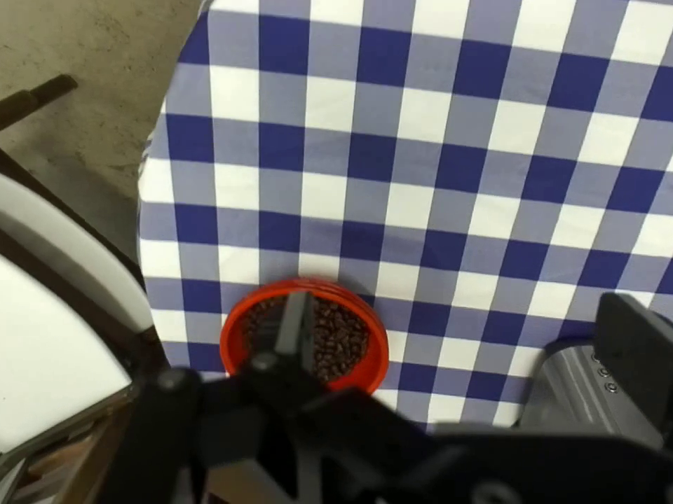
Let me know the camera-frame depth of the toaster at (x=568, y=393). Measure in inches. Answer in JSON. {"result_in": 20}
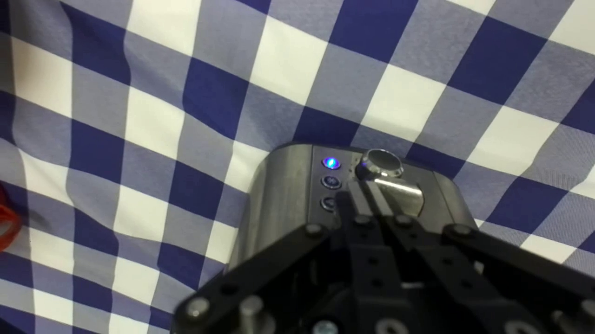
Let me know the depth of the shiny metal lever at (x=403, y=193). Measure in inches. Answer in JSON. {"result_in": 7}
